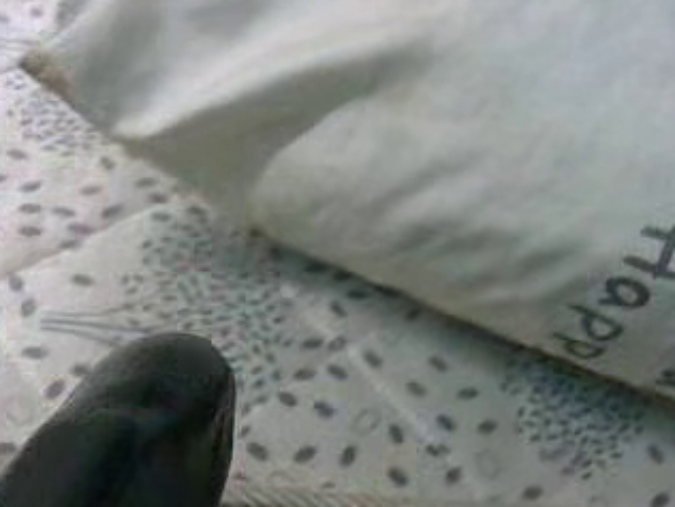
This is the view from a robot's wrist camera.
Compared with the spot at pixel (500, 210), is the spot at pixel (16, 159) closer to the camera? True or false?
false
Tell me the distance from the camera to the spot at pixel (635, 283). In centimetres, please.
around 27.5 cm
Which of the spot at pixel (304, 332) and the spot at pixel (306, 125) is at the greater distance from the camera?
the spot at pixel (304, 332)
Report the depth value at the spot at pixel (323, 328). In centimetres, please.
around 35.8 cm
How far would I have to move to get from the spot at pixel (304, 332) to the spot at pixel (323, 328) in a straight line in centimetres?
around 0.8 cm
Find the distance between the spot at pixel (477, 135) and the camera. In centimetres, please.
around 28.7 cm
